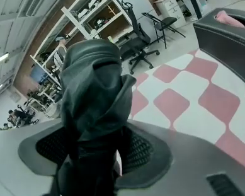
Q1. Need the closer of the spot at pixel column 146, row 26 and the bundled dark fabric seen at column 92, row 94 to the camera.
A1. The bundled dark fabric seen at column 92, row 94, I think.

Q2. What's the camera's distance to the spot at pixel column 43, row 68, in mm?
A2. It's roughly 2423 millimeters from the lens.

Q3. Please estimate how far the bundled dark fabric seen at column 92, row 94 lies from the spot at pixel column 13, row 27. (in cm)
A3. ~359.1 centimeters

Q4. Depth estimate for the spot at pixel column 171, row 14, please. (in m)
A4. 1.641 meters.

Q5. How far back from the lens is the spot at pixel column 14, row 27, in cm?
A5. Around 107.1 centimeters.

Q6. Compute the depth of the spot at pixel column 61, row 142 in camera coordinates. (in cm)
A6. Roughly 8.2 centimeters.

